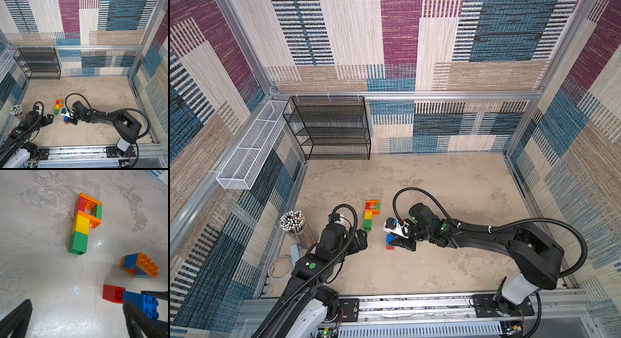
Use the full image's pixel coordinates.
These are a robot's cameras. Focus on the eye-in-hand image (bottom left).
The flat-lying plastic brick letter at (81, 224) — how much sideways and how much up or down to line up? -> Move 7 millimeters right and 45 millimeters up to align with the flat-lying plastic brick letter at (81, 224).
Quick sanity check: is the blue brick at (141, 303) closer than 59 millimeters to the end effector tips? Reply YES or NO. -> NO
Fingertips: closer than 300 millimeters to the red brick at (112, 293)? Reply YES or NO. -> YES
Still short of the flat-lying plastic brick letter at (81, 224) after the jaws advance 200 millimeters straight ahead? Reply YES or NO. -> NO
